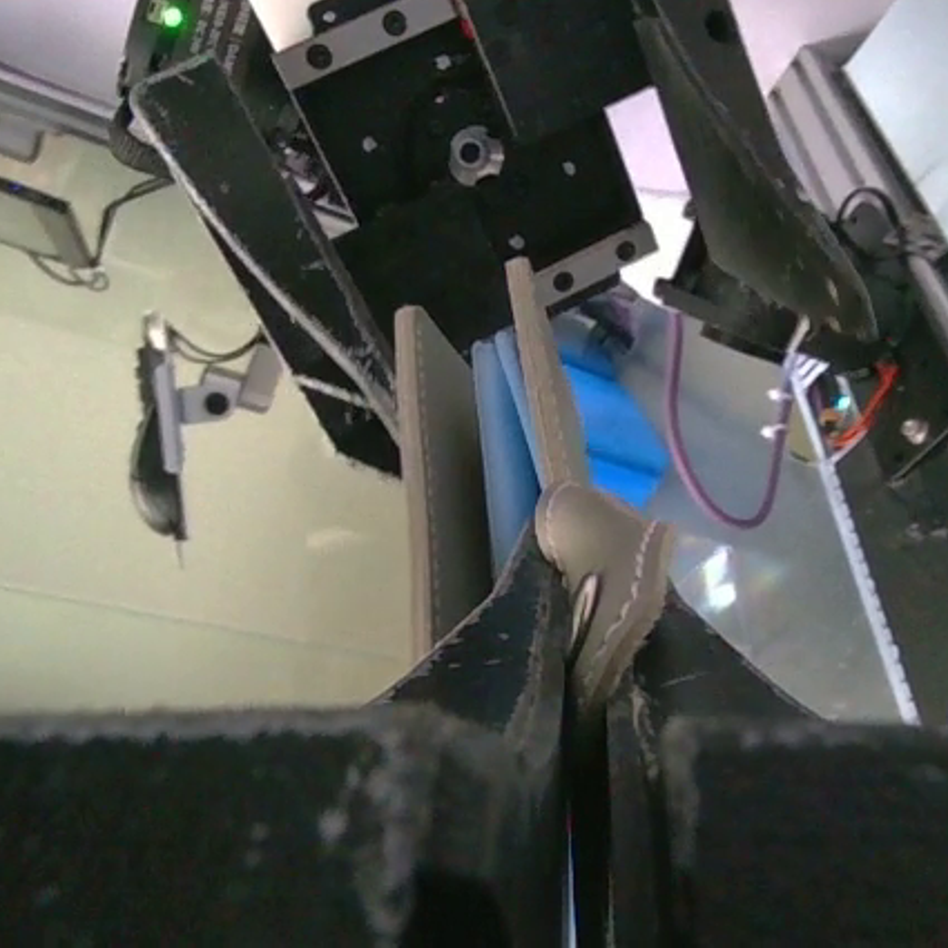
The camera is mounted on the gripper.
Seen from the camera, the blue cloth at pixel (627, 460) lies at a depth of 78 centimeters.
